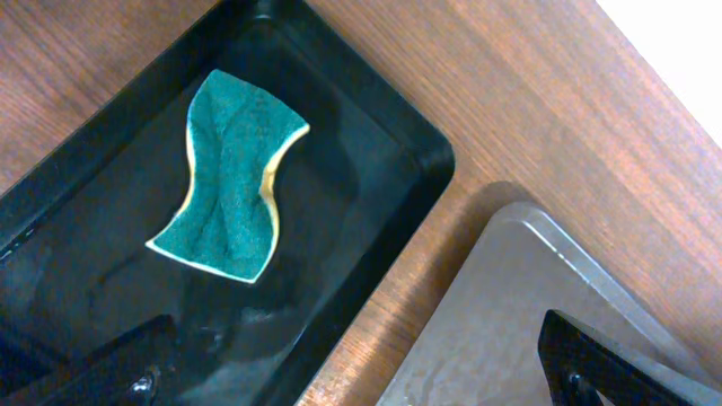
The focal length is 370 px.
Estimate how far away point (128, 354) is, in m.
0.074
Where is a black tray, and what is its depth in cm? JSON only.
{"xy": [367, 169], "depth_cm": 28.4}
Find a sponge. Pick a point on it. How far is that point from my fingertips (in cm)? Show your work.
Where the fingertips would meet: pixel (358, 333), depth ≈ 9.5 cm
Sponge: pixel (219, 236), depth ≈ 21.8 cm
Ahead = object depth − fingertip depth = 21.8 − 9.5 = 12.3 cm
Right of the fingertips ≈ -8.4 cm
Down from the fingertips ≈ -1.5 cm
Distance = √(ahead² + right² + down²) = √(12.3² + (-8.4)² + (-1.5)²) = 15.0 cm
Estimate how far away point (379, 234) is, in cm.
28.2
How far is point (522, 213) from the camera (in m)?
0.329
